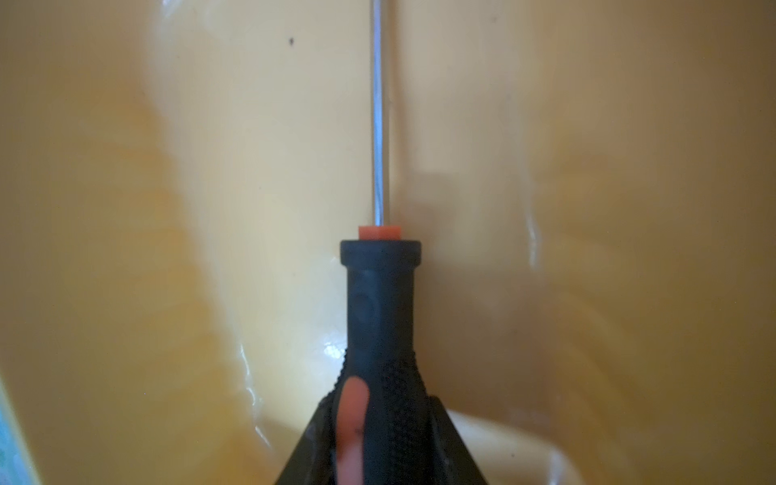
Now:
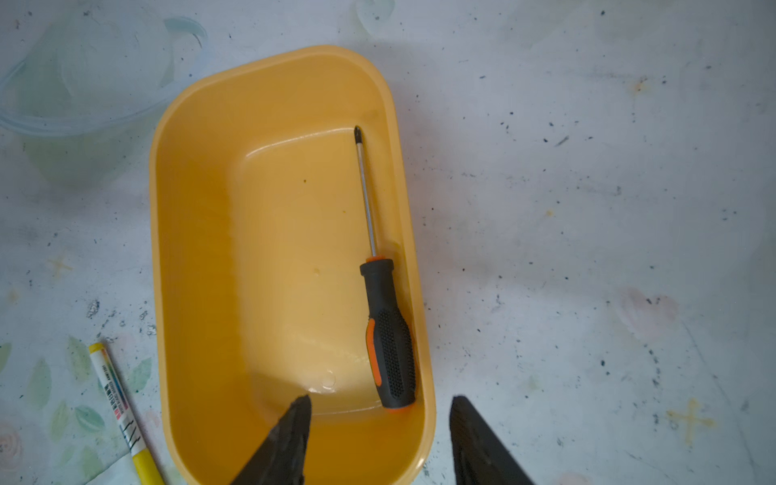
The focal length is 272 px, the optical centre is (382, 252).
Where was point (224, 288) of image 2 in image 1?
[191, 328]
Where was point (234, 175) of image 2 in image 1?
[158, 111]
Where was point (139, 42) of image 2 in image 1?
out of view
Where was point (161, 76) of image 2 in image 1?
out of view
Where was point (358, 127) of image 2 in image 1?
out of view
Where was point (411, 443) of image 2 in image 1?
out of view
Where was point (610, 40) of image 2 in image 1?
out of view
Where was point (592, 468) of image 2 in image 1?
out of view
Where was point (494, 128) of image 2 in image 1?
out of view
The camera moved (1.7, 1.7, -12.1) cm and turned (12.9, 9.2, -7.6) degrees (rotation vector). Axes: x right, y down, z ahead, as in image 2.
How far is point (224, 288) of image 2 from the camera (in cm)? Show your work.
Same point in image 1: (191, 328)
Lens distortion: small
With the camera's turn undone = (191, 328) rotated by (-12.9, -9.2, 7.6) degrees = (78, 381)
Disparity in x = 78 - 224 = -146 px
Pixels from centre = 78 - 382 = -304 px
Depth = (focal length * move right - pixels from centre * move ahead) / disparity = (272 * 1.7 - (-304) * (-12.1)) / (-146) = (462.4 - 3678.4) / (-146) = -3216 / (-146) = 22.0 cm
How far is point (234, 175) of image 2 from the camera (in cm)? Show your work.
Same point in image 1: (158, 111)
Lens distortion: small, but non-square pixels can throw off triangulation
Depth by eye ≈ 23.6 cm
